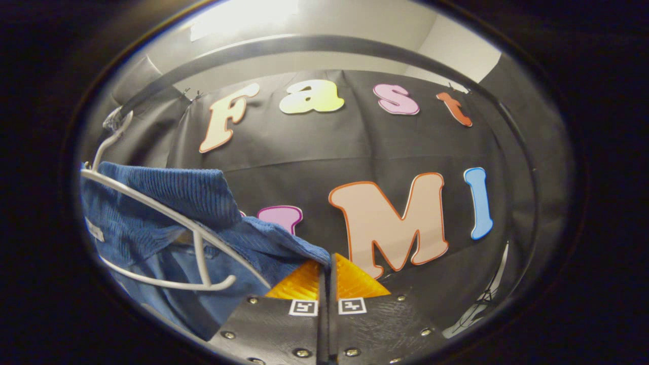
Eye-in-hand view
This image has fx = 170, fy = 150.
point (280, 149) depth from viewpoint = 45.2 cm.
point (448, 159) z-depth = 45.7 cm.
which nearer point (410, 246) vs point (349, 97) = Point (410, 246).
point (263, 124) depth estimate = 48.9 cm.
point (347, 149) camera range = 45.3 cm.
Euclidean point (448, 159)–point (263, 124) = 67.5 cm.
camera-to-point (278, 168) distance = 43.2 cm.
